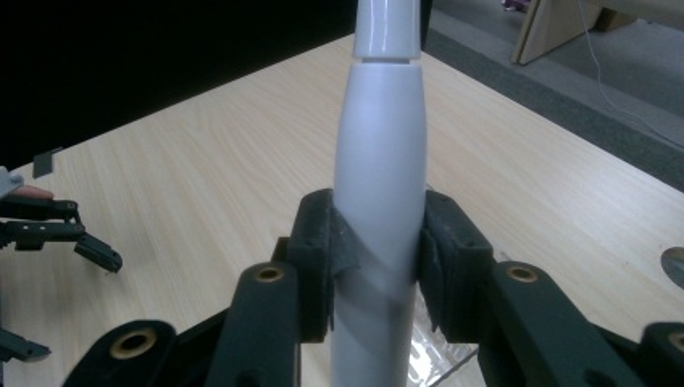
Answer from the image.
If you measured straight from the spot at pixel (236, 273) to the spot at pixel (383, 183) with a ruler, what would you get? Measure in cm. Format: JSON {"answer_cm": 27.7}
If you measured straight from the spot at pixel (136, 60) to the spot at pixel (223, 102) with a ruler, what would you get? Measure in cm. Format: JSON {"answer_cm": 18.6}
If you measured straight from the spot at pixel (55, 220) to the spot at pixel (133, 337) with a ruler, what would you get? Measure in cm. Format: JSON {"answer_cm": 33.2}
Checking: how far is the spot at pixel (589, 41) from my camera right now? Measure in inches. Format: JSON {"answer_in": 64.0}
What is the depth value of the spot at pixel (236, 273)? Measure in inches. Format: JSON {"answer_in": 12.8}
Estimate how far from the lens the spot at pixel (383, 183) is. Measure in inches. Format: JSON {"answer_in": 3.2}
